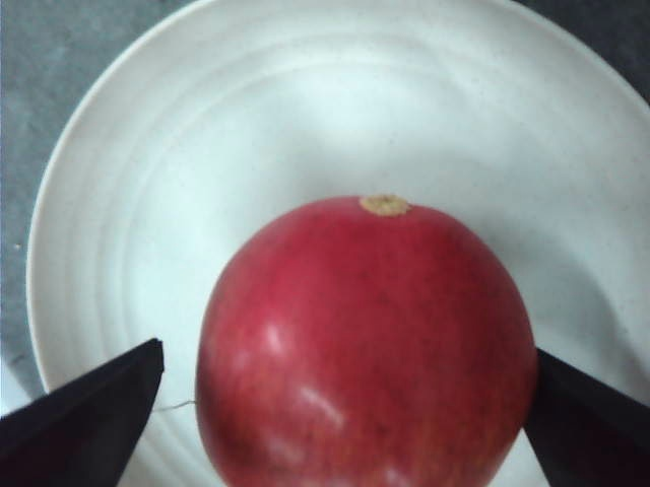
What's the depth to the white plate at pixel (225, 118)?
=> Roughly 13.7 cm.
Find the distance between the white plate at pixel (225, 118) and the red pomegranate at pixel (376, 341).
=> Roughly 8.8 cm.
